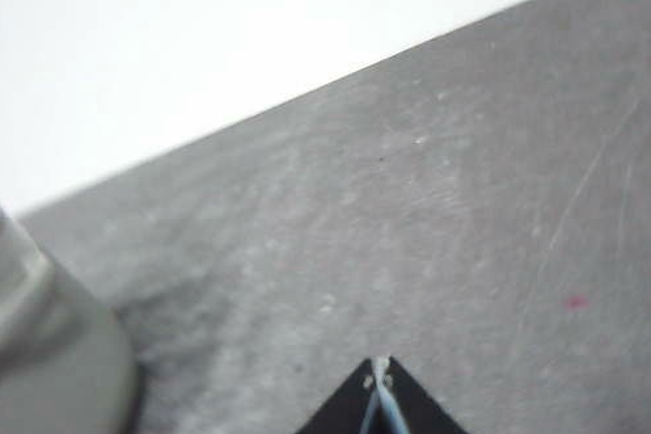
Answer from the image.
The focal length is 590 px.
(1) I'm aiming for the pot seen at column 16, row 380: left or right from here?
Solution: Left.
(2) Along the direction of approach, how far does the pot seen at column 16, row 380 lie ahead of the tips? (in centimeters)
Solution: Approx. 12.8 centimeters.
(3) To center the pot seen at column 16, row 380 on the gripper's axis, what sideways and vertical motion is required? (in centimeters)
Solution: 17.3 centimeters left and 8.4 centimeters down.
